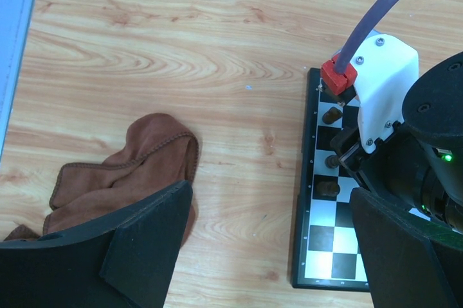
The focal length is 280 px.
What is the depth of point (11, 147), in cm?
33.5
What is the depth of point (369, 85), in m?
0.179
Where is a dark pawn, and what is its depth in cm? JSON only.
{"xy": [327, 187], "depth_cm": 33.4}
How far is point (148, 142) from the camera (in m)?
0.311
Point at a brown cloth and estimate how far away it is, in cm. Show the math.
Pixel: (96, 188)
Endpoints: (52, 192), (195, 139)
Apparent span = sqrt((195 - 52)**2 + (192 - 139)**2) = 153 px
Physical span ~ 18.1 cm
Depth = focal length * physical span / apparent span = 280 * 18.1 / 153 = 33.1 cm
